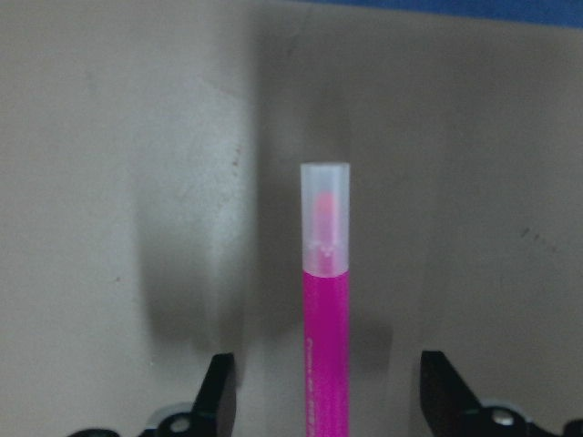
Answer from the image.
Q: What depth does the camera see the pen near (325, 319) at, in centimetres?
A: About 14.0 centimetres.
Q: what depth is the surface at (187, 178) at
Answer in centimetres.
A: The camera is 13.9 centimetres from the surface at (187, 178).
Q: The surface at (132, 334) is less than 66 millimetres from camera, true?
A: no
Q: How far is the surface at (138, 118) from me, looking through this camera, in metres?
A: Looks like 0.135 metres.
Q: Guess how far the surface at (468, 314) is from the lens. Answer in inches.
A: Depth: 6.1 inches.
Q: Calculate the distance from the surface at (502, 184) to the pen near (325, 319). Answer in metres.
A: That's roughly 0.076 metres.
